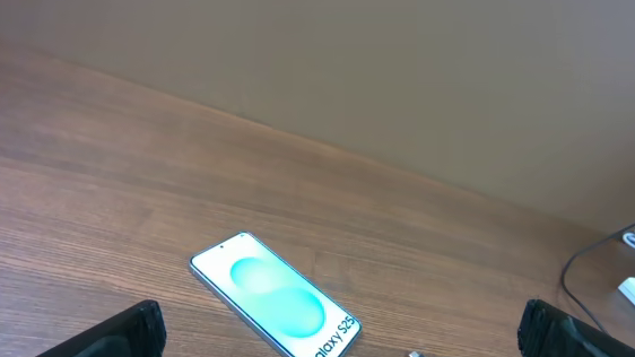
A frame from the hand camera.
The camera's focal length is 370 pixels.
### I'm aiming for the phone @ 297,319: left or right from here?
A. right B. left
B.

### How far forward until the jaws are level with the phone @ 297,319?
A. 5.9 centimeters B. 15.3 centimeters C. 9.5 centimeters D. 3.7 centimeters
B.

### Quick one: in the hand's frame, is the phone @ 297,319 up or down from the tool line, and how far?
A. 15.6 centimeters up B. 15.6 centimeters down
B.

